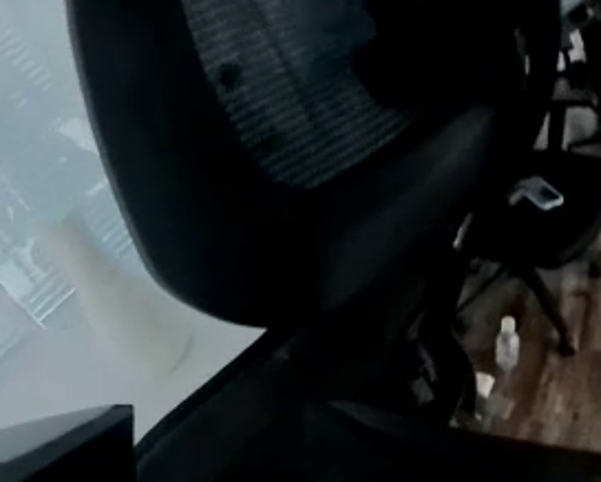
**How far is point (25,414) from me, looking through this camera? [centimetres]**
about 53.0 centimetres

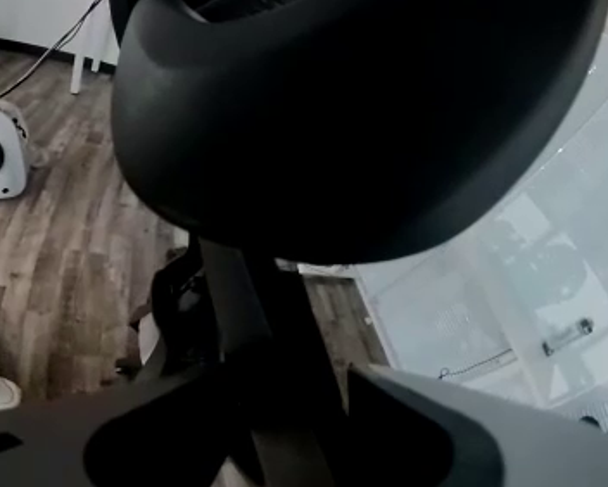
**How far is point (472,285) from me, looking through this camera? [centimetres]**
about 128.0 centimetres

